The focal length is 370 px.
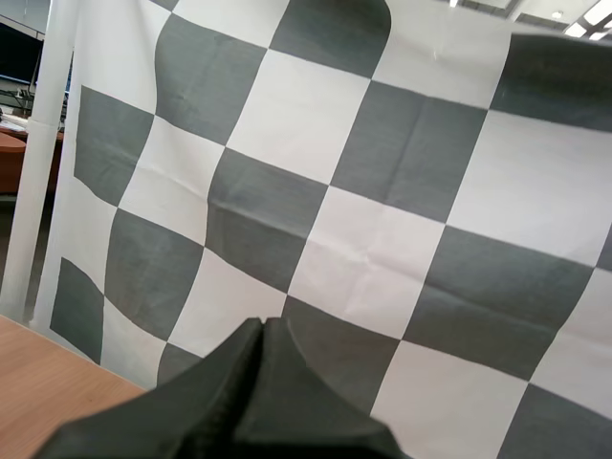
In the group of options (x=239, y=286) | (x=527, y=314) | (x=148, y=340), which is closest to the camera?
(x=527, y=314)

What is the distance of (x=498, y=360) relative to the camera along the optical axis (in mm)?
447

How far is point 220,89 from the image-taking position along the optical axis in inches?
20.58

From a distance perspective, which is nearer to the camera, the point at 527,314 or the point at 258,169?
the point at 527,314

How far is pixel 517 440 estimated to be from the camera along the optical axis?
0.45 metres

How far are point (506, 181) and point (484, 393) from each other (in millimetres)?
263

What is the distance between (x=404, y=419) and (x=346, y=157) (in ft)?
1.17

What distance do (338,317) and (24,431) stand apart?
396 millimetres

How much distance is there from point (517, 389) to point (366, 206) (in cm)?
29.0

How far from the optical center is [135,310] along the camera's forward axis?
583mm

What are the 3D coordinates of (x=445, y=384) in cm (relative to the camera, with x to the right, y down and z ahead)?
(17.4, 19.3, 46.7)

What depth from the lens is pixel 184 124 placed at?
1.772 feet

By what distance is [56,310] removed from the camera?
66.5 cm

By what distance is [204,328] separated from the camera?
561mm

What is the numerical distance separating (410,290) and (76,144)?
0.57 meters

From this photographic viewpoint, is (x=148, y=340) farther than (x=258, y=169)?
Yes

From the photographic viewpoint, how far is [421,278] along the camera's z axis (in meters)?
0.46

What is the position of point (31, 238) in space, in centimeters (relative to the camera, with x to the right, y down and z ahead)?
(-49.9, 1.0, 66.1)

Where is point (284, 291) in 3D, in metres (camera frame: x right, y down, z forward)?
(-0.032, 0.079, 0.509)

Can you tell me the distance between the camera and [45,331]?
685mm

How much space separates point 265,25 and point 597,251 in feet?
1.66

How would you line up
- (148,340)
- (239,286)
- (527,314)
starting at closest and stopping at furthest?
(527,314), (239,286), (148,340)

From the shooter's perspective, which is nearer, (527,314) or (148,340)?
(527,314)
